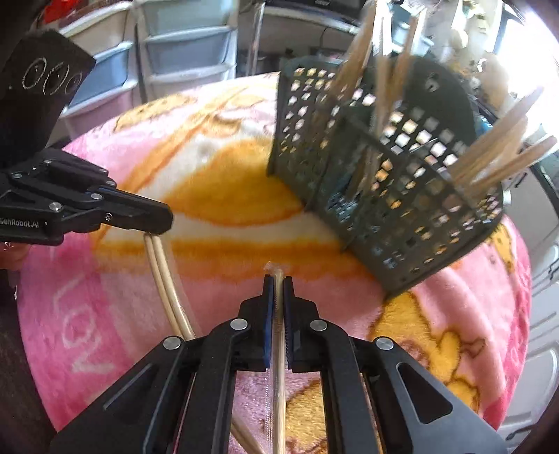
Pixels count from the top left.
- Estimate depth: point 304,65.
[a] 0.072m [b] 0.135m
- b
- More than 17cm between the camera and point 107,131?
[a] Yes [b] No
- a
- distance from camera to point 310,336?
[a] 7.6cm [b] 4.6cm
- a
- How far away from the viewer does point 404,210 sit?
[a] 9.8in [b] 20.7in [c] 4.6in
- c
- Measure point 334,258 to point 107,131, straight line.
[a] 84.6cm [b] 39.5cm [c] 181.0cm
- b
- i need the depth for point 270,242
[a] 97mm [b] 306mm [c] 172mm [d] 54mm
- c
